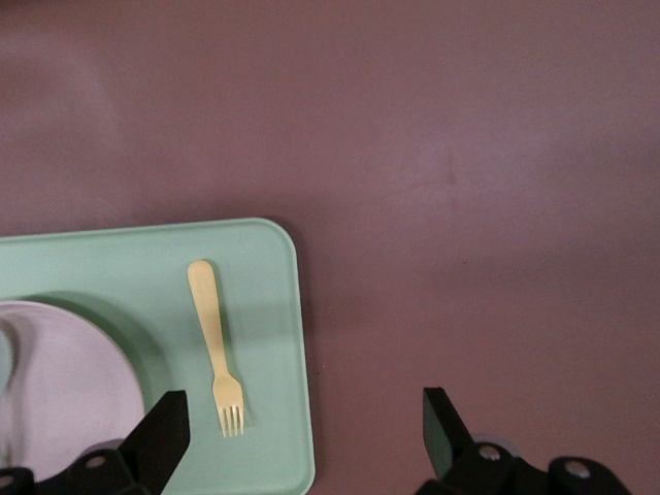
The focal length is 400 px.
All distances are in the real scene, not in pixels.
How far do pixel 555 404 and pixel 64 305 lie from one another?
0.449 metres

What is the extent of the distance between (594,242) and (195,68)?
1.216ft

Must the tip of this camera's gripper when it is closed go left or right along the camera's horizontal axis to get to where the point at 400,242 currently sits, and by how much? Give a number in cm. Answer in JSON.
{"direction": "right", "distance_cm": 6.9}

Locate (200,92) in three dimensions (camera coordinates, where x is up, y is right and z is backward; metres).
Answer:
(0.129, -0.109, -0.327)

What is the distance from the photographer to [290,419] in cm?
36.0

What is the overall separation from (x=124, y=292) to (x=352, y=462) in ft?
0.844

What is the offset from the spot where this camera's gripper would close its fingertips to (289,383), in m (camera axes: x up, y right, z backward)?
(-0.060, -0.028, -0.192)

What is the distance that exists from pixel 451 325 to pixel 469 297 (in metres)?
0.030

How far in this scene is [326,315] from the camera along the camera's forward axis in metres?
0.352

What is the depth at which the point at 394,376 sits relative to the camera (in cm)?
36.0

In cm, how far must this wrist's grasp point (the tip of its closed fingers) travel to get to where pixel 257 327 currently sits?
19.4

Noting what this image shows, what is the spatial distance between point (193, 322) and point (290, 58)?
23.8 cm

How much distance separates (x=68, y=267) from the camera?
340mm

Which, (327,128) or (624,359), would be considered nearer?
(327,128)

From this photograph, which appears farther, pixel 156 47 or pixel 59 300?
pixel 59 300

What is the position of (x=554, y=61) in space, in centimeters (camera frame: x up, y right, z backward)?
(15.5, 18.3, -32.7)

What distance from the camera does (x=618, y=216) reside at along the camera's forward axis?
1.126 ft

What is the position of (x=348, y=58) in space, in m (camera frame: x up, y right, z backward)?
(0.156, 0.013, -0.325)

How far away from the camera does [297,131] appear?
33.2cm

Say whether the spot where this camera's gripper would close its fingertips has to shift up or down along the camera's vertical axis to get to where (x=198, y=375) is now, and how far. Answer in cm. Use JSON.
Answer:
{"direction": "down", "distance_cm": 5.3}

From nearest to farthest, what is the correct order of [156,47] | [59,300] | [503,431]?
[156,47] → [59,300] → [503,431]

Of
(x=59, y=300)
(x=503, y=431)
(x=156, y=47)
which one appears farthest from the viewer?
(x=503, y=431)

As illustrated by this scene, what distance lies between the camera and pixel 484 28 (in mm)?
323

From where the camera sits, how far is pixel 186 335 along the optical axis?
13.77 inches

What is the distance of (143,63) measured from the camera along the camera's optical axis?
0.324m

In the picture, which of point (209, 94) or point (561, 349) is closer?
point (209, 94)

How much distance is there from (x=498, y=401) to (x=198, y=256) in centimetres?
29.9
